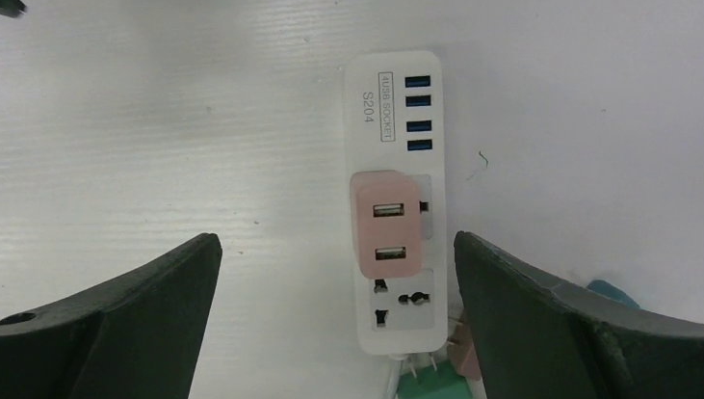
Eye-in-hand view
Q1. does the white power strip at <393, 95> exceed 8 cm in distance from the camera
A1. yep

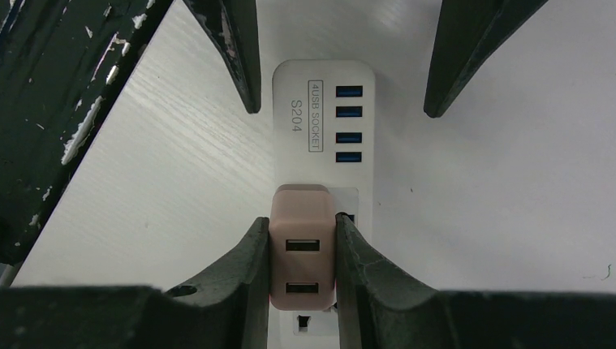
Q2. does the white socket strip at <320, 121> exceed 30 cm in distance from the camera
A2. nope

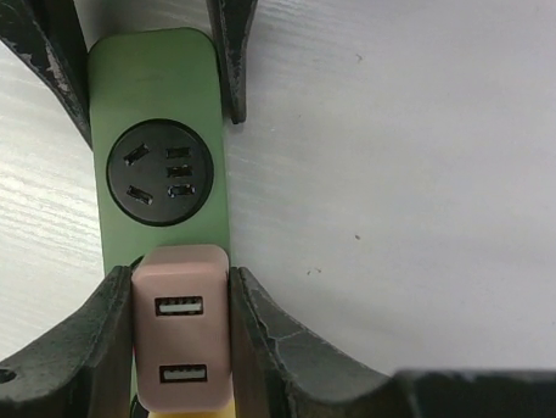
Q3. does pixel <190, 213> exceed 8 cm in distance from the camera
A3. yep

